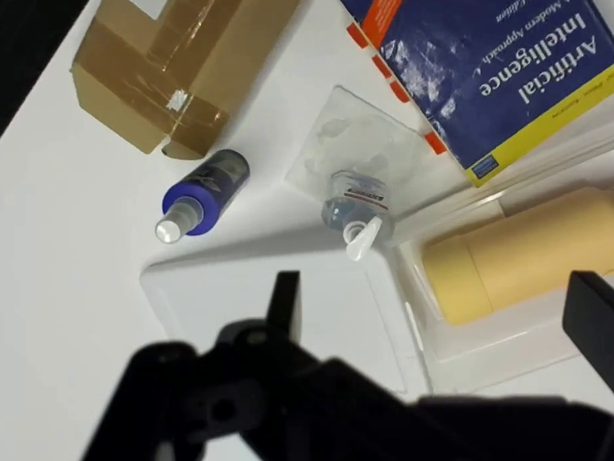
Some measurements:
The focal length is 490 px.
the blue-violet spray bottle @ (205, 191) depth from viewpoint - 43.8 cm
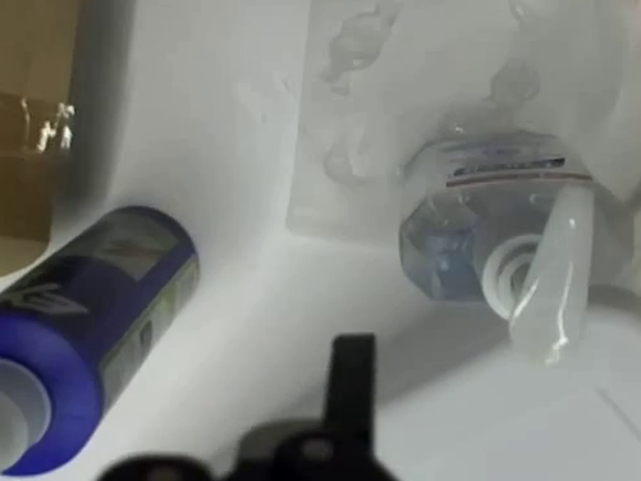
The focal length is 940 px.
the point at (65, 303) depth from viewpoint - 28.6 cm
